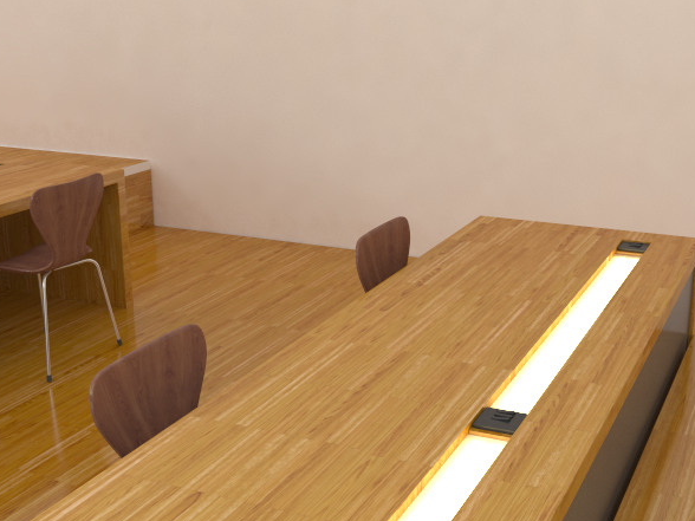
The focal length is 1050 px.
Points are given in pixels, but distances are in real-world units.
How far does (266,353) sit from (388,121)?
1.68 m

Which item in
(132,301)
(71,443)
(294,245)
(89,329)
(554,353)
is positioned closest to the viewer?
(554,353)

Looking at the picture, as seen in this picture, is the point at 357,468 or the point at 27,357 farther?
the point at 27,357

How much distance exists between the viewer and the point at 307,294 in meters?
4.76

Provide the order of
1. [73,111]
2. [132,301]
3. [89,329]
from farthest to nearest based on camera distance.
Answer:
[73,111], [132,301], [89,329]

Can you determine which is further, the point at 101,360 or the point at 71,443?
the point at 101,360

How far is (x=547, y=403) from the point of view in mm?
2096

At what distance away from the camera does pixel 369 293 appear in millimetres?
2801

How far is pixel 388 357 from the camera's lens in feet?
7.71

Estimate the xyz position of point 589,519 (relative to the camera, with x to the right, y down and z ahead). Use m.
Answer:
(0.48, 0.51, 2.05)

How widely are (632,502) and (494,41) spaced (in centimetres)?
303

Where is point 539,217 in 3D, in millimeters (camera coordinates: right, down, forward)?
(929, -206, 5036)

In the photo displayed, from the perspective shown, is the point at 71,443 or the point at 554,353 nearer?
the point at 554,353

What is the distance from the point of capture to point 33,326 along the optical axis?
438cm

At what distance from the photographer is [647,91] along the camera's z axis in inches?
184

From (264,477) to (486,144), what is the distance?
3.48 m

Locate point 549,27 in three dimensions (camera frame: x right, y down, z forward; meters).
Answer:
(0.92, -1.07, 4.79)

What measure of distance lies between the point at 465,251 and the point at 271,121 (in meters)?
2.55

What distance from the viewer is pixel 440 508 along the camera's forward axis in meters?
1.74

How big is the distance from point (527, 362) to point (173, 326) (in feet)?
7.51

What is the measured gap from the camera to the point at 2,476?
3110 mm

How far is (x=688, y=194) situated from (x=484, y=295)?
2.30m

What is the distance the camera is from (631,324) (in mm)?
2551
